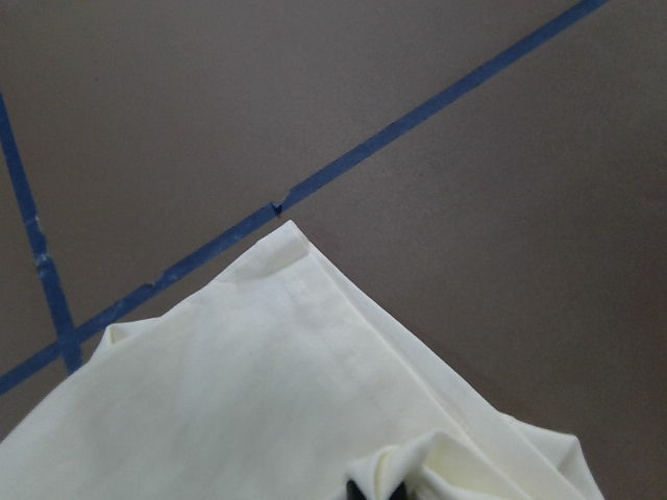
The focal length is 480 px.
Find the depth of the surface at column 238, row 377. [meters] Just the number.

0.229

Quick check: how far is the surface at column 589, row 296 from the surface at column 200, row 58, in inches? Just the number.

11.1

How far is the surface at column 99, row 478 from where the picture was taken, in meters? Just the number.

0.212

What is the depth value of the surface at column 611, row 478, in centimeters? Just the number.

16.9

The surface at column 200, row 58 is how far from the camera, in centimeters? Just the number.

33.3

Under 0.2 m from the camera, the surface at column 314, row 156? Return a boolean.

false

